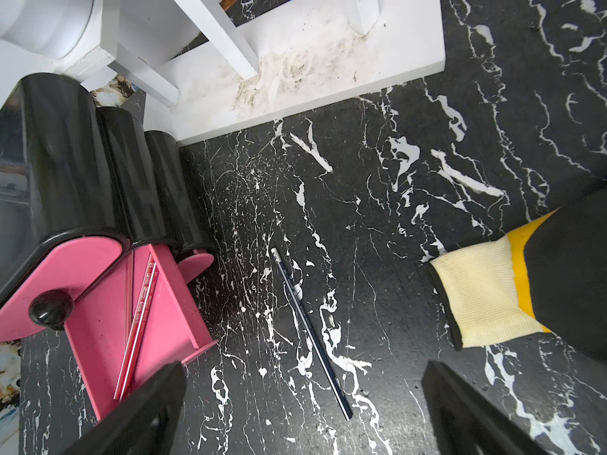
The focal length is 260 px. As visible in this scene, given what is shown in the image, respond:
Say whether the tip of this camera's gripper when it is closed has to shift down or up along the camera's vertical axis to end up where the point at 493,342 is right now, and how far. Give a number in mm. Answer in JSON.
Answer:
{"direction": "down", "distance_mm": 38}

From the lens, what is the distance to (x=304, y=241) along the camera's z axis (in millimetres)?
308

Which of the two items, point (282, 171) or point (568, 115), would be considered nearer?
point (568, 115)

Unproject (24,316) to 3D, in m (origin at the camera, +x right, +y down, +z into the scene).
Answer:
(-0.281, 0.084, 0.257)

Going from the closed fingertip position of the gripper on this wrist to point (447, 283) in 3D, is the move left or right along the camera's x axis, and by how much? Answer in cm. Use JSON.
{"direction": "right", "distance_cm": 12.6}

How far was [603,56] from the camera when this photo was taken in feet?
0.706

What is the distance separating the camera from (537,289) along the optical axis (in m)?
0.188

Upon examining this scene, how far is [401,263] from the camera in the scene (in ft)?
0.847

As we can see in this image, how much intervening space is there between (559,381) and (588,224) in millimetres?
116

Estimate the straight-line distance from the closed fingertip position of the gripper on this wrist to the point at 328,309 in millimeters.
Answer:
194

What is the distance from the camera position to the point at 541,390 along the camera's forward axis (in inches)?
7.90

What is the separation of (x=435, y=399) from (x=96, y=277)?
320mm

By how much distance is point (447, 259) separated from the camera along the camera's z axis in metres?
0.229

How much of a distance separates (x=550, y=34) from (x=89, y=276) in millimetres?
492

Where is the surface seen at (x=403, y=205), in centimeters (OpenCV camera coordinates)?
(10.5, -2.1, 26.6)

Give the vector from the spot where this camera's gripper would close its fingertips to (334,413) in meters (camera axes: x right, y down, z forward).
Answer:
(0.031, 0.130, 0.170)

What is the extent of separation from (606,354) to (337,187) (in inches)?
9.65

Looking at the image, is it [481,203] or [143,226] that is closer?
[481,203]

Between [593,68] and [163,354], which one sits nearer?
[593,68]

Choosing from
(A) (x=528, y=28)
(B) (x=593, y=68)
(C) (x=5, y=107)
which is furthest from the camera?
(C) (x=5, y=107)

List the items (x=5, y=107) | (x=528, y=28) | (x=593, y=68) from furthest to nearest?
(x=5, y=107) > (x=528, y=28) > (x=593, y=68)

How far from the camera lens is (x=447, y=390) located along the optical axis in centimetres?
8.6

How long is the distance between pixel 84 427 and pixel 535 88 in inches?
29.66

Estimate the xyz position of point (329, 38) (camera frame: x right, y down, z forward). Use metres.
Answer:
(0.032, -0.218, 0.318)

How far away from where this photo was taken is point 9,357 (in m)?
0.583

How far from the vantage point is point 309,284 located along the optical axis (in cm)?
29.7

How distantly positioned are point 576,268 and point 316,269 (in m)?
0.213
